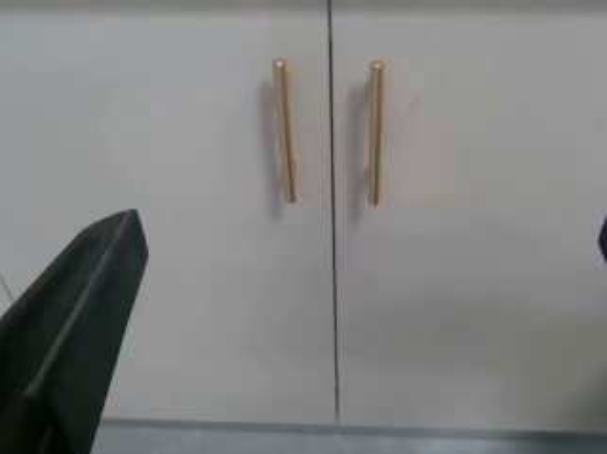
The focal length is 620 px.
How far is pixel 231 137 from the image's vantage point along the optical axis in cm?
53.5

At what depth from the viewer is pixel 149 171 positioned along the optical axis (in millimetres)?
567

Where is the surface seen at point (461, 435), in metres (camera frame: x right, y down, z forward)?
(0.241, 0.320, 0.919)

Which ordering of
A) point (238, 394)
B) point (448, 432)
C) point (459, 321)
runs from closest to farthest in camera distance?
point (459, 321)
point (238, 394)
point (448, 432)

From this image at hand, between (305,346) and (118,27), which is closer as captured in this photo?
(118,27)

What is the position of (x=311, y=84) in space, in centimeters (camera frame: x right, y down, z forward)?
(0.7, -11.2, 49.5)

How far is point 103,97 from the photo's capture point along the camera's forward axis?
51.9 cm

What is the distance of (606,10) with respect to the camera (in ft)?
1.420

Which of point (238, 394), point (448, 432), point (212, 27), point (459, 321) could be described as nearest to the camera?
point (212, 27)

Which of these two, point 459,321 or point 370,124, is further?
point 459,321

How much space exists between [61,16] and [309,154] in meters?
0.218

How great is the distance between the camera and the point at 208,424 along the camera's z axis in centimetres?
95.5

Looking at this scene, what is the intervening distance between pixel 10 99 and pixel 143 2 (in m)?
0.154

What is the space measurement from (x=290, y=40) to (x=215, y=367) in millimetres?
439

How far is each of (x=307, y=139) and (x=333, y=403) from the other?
416 mm

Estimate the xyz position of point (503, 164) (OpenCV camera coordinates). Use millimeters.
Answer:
(173, -54, 529)

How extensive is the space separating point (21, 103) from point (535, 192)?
44.8 centimetres

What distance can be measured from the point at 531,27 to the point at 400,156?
0.481 feet

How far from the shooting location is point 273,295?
0.667 meters

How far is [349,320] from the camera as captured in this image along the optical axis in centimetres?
68.9

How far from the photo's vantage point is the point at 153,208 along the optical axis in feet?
1.952

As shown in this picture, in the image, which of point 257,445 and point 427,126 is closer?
point 427,126

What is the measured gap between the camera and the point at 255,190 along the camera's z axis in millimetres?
573
